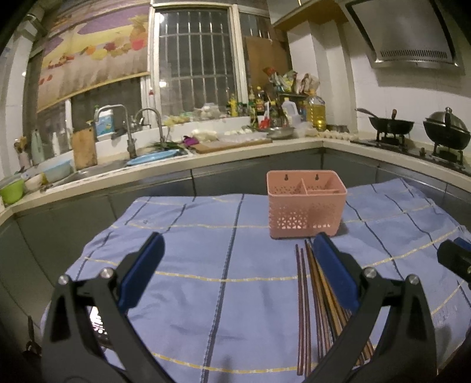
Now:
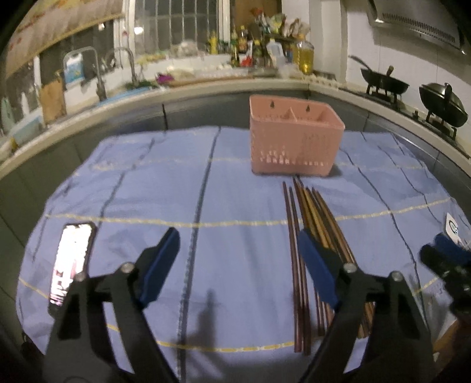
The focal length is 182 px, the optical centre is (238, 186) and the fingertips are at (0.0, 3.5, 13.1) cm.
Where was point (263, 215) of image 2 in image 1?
[278, 272]
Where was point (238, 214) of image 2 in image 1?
[258, 272]
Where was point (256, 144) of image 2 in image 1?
[273, 215]
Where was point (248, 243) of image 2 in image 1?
[265, 294]
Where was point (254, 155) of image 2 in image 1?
[272, 224]
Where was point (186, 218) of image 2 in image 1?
[216, 274]
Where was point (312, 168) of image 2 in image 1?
[321, 229]
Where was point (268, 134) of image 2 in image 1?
[283, 207]
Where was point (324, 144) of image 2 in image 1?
[330, 210]
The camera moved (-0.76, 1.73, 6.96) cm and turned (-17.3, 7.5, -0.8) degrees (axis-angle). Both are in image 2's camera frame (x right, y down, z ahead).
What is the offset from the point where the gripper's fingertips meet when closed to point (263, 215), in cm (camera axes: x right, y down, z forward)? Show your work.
In image 1: (278, 272)
Lens distortion: too large to triangulate
Depth ≈ 25.0 cm
Right of the camera = (x - centre x) × depth / focal length = (263 - 238) × 25.0 / 182 = 3.4 cm
Down from the camera = (y - centre y) × depth / focal length = (215 - 186) × 25.0 / 182 = 4.0 cm
Offset = (right, down, depth) - fingertips = (3.4, 4.0, 25.0) - (0.0, 3.5, 13.1) = (3.4, 0.5, 11.9) cm
Between the fingers? no
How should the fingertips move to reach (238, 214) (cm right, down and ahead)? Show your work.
In image 1: (258, 272)
Lens distortion: small
Corrected for the turn = (258, 272) rotated by (17.3, -7.5, 0.8) degrees = (233, 211)
Shift in x = 233 - 238 = -5 px, too small to triangulate
Depth ≈ 25.0 cm
Right of the camera = (x - centre x) × depth / focal length = (238 - 238) × 25.0 / 182 = 0.0 cm
Down from the camera = (y - centre y) × depth / focal length = (214 - 186) × 25.0 / 182 = 3.8 cm
Offset = (right, down, depth) - fingertips = (0.0, 3.8, 25.0) - (0.0, 3.5, 13.1) = (0.0, 0.3, 11.9) cm
Between the fingers? no
